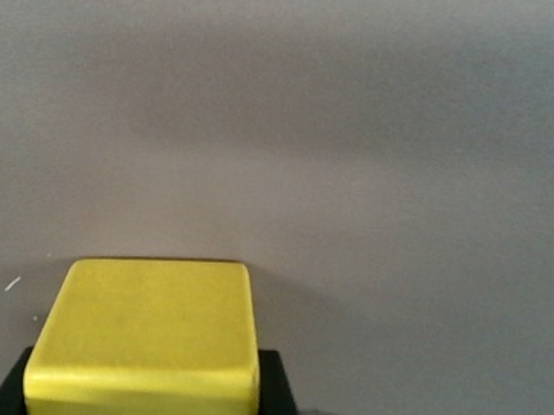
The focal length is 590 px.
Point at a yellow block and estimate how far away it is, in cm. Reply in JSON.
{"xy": [141, 374], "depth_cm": 12.3}
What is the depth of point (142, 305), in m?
0.145
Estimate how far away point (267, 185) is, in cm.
15.9
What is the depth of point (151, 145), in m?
0.156
